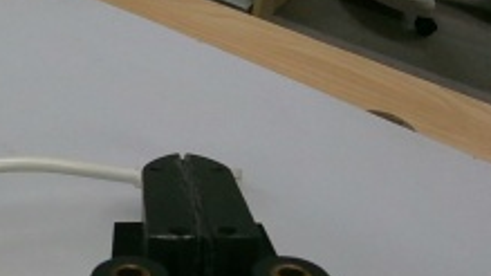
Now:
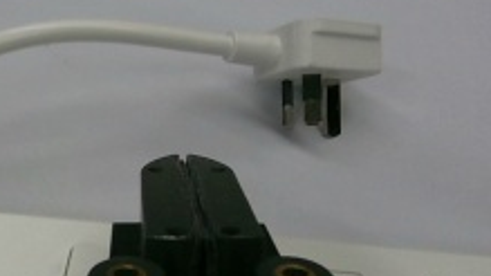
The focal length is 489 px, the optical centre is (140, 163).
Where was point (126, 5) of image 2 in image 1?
[76, 122]
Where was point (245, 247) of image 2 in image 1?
on the gripper
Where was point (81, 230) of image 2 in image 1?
out of view
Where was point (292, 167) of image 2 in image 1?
hidden
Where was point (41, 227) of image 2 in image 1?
out of view
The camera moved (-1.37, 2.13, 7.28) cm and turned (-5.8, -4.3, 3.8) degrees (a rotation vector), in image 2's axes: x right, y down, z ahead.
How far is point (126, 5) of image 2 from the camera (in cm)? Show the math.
In image 1: (76, 122)
Lens distortion: small
With the camera's turn undone = (76, 122) rotated by (5.8, 4.3, -3.8) degrees = (108, 75)
Parallax in y = 75 - 5 = 70 px
Pixels from centre = 75 - 163 = -88 px
Depth = (focal length × move down - pixels from centre × move ahead) / parallax = (489 × 2.13 - (-88) × 7.28) / 70 = (1041.57 - (-640.64)) / 70 = 1682.21 / 70 = 24.0 cm
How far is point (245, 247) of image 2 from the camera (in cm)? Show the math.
In image 1: it moves with the camera, so can't triangulate
Estimated depth ≈ 7.7 cm
